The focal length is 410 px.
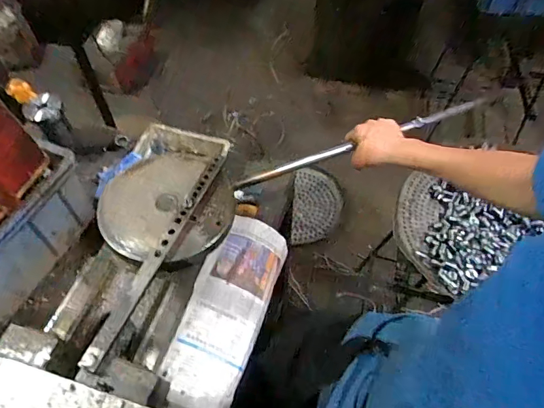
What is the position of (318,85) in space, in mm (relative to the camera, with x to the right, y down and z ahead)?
(234, -601, 2071)

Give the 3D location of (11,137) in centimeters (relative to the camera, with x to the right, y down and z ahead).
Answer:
(-35.3, -9.0, 55.3)

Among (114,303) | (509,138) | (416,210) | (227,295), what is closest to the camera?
(114,303)

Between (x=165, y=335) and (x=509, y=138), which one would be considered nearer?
(x=165, y=335)

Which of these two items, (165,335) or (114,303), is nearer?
(165,335)

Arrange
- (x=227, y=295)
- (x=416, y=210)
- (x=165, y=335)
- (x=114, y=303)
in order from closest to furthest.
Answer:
(x=165, y=335)
(x=114, y=303)
(x=227, y=295)
(x=416, y=210)

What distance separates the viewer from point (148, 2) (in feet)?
8.05

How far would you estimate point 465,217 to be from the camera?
2.619 feet

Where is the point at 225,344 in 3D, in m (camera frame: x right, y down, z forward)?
(-0.068, 0.207, 0.600)

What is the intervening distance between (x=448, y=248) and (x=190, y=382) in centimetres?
50.3

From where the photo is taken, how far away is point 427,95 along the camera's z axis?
7.231ft

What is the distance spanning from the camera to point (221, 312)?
61.9 centimetres

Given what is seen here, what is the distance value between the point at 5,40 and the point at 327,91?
5.210ft

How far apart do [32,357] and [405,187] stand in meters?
0.70

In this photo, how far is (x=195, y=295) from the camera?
613 mm

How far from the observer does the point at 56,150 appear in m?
0.66

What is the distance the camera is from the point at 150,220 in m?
0.58

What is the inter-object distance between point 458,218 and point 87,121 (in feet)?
6.31

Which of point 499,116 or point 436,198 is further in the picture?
point 499,116

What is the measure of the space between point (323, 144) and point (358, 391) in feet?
5.07

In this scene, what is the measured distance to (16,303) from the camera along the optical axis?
642mm

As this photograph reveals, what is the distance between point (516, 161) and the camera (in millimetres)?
513

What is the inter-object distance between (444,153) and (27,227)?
0.63 m
